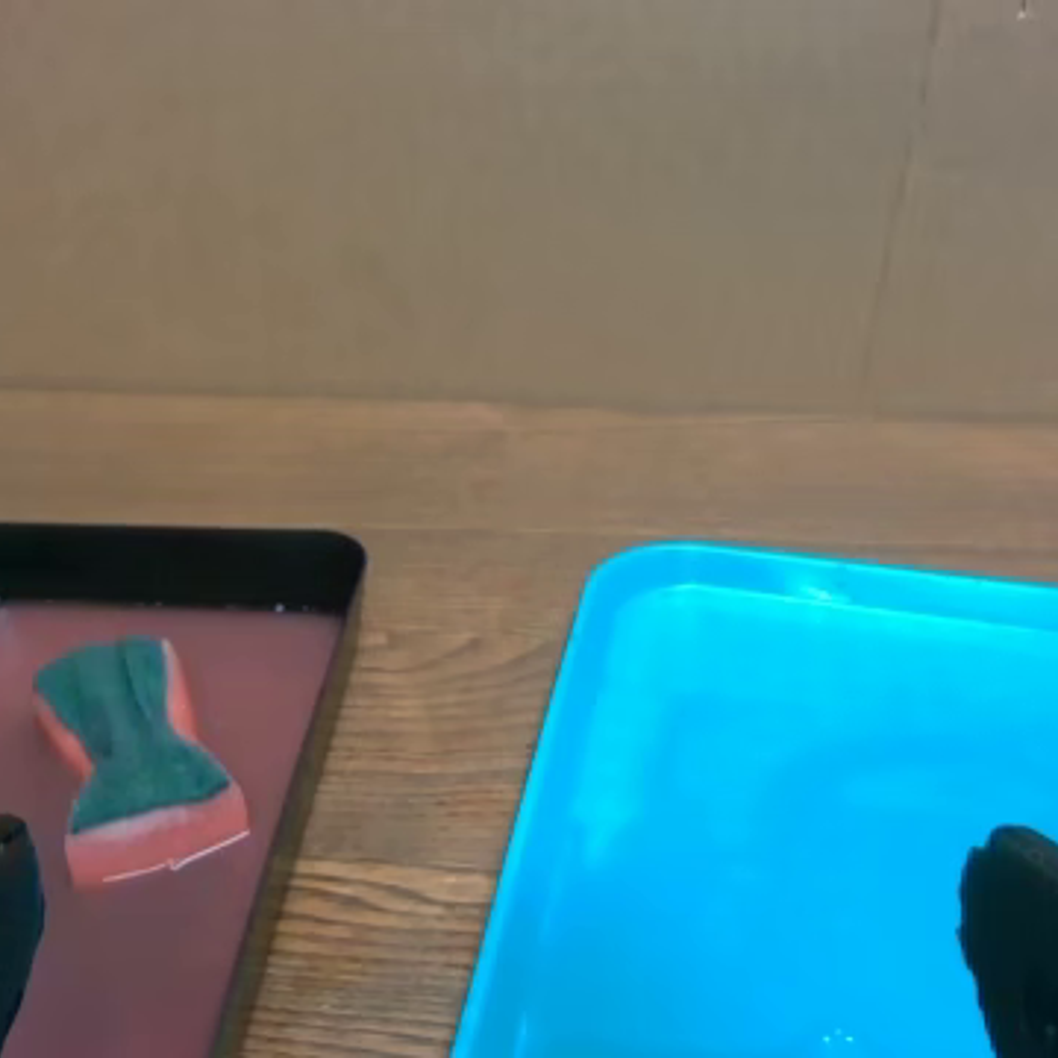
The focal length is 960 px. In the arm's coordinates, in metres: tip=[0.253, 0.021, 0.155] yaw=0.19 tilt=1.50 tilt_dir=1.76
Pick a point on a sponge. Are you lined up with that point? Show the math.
Sponge: pixel (160, 809)
Spot straight below the gripper: below the picture
Gap right in the picture ≈ -0.100 m
Gap up in the picture ≈ 0.136 m
Picture right, in the arm's axes = (cos(yaw), sin(yaw)) = (cos(0.19), sin(0.19)) = (0.982, 0.189)
Picture up, in the arm's axes = (-sin(yaw), cos(yaw)) = (-0.189, 0.982)
Move = gap right × picture right + gap up × picture up = -0.100 × (0.982, 0.189) + 0.136 × (-0.189, 0.982) = (-0.124, 0.115) m
Target = tip + move = (0.253, 0.021) + (-0.124, 0.115) = (0.129, 0.136) m
Distance to move = √((-0.124)² + 0.115²) = 0.169 m
Lined up (within 0.02 m)? 0.169 ≥ 0.02, so no
